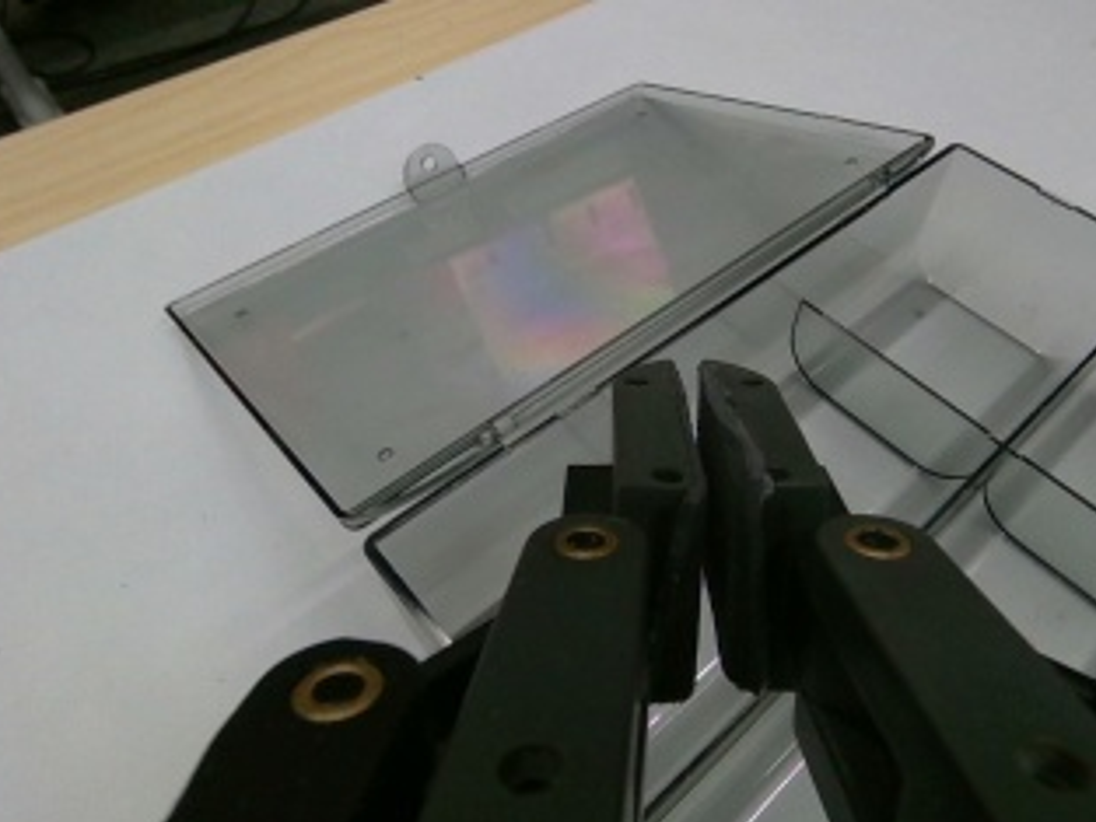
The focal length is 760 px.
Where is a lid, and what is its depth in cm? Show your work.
Position in the image: (407, 337)
Edges: (265, 421), (767, 109)
Size in the image = √((767 - 265)² + (421 - 109)²) = 591 px
Real size ≈ 18.0 cm
Distance from the camera = focal length × real size / size in the image = 760 × 18.0 / 591 = 23.1 cm
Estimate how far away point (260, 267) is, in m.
0.23
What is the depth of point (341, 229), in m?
0.24
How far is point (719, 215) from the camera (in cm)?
24.4
